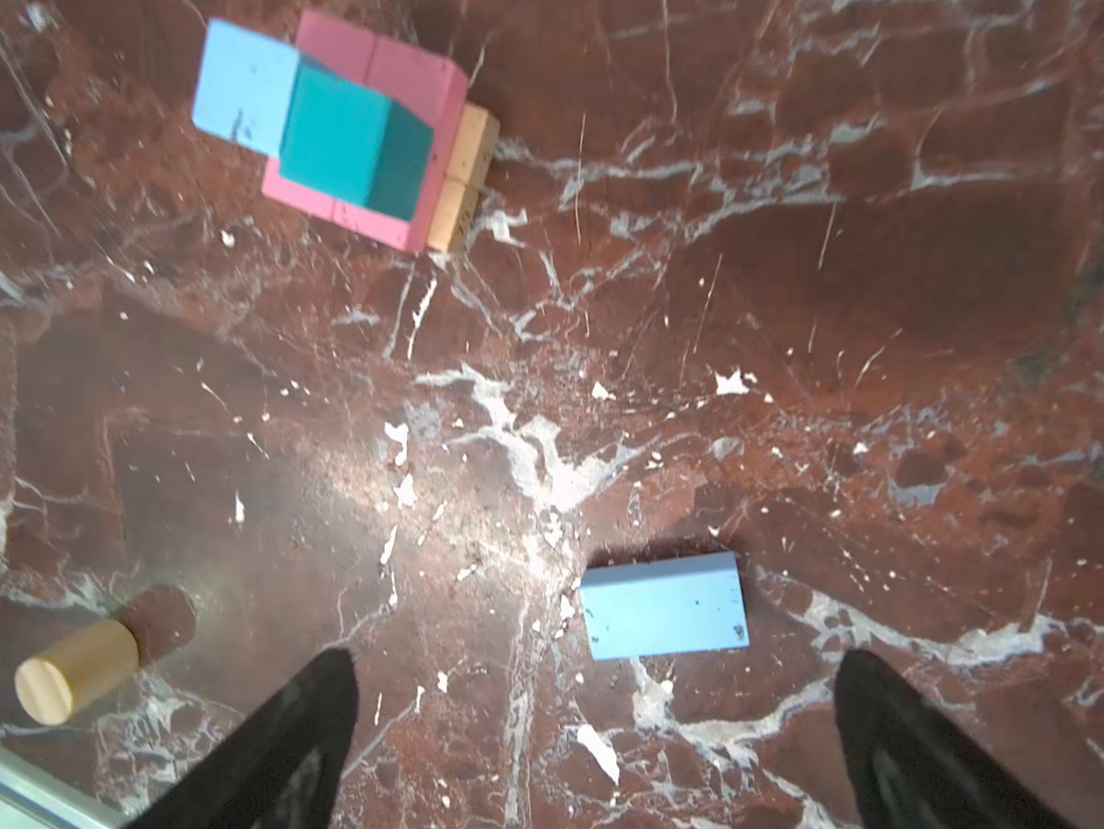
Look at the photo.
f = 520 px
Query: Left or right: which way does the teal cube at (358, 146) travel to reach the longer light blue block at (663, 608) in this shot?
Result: right
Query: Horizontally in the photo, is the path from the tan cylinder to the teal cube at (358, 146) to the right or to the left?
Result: right
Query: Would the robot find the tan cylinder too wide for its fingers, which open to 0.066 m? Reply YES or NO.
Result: NO
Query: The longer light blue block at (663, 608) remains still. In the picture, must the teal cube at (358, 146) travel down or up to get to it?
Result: down
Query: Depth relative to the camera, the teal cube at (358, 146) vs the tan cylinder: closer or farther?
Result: closer
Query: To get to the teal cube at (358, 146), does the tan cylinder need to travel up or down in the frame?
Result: up
